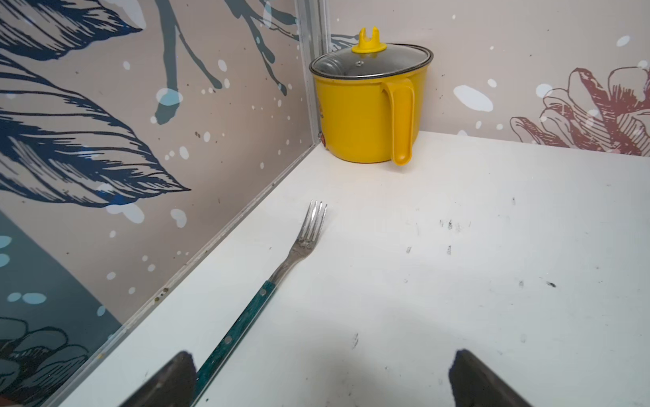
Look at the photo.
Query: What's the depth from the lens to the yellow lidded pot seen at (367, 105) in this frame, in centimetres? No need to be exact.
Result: 34
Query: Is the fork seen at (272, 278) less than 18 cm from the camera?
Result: No.
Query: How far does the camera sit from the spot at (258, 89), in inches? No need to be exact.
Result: 16
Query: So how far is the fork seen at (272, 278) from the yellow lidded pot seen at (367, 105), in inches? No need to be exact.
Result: 9
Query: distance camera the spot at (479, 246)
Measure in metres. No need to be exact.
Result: 0.28
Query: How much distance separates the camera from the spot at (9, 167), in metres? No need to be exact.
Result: 0.20
